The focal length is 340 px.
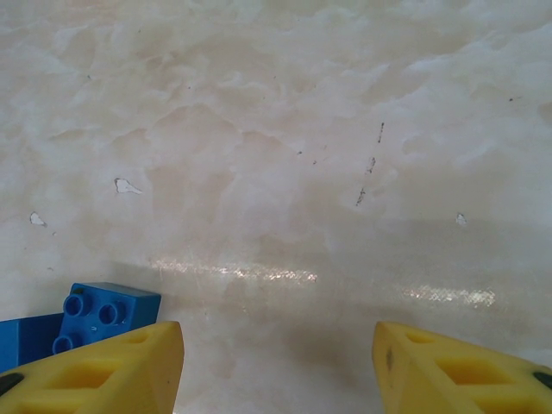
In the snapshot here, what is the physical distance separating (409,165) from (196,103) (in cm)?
10.5

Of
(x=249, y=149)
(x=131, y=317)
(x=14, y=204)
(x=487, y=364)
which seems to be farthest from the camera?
(x=14, y=204)

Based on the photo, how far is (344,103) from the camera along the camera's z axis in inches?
6.03

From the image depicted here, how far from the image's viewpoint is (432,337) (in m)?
0.079

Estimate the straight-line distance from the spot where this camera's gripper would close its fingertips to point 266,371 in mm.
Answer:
54

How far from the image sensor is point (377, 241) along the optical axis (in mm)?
139

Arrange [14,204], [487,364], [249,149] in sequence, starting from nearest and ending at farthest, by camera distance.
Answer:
[487,364] < [249,149] < [14,204]

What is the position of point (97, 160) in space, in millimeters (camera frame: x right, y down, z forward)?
(-92, -26, 174)

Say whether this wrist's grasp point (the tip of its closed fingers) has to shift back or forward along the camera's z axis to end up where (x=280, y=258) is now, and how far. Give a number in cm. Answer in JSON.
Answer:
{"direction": "forward", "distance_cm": 5.2}

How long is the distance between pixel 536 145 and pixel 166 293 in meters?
0.167

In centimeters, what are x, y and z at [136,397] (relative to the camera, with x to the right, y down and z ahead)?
(-2.7, 3.6, 6.5)

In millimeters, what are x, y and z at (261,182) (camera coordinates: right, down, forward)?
(-6, -13, 154)

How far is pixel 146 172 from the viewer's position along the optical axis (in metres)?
0.167

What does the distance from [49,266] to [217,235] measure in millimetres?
89

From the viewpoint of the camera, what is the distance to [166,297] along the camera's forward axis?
15.2 cm

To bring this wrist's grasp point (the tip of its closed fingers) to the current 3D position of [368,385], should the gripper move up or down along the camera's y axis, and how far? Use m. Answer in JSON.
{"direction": "down", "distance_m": 0.032}

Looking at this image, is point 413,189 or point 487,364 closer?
point 487,364

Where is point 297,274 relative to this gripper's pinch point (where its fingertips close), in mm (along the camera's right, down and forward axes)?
(9, -8, 50)

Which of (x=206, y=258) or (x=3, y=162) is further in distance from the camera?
(x=3, y=162)

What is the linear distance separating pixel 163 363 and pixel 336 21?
0.161 metres

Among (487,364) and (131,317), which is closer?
(487,364)

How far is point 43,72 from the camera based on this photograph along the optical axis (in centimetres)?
19.2

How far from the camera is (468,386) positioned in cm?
5.9

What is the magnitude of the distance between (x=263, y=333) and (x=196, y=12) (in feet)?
0.542

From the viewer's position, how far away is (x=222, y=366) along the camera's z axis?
5.59 inches

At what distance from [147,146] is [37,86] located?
0.277ft

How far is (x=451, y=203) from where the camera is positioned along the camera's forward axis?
136 mm
